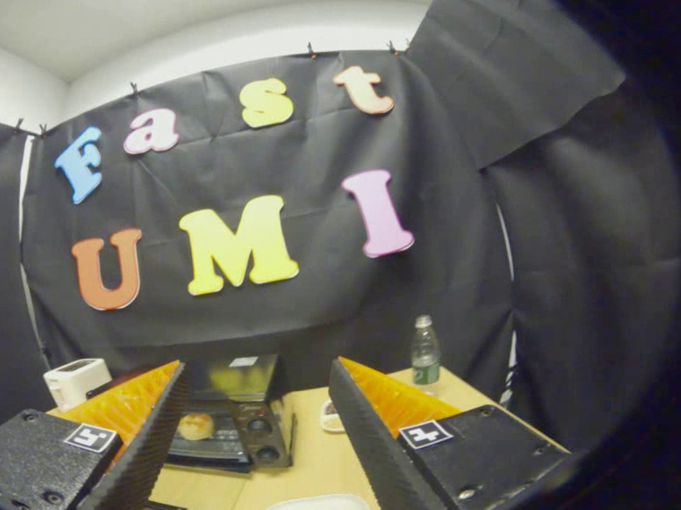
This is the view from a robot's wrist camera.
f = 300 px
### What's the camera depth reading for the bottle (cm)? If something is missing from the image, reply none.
54.2

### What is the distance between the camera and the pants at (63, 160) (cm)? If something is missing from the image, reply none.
none

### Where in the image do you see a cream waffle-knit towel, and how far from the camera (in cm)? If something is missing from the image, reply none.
none

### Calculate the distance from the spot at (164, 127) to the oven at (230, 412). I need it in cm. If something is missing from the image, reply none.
109.7

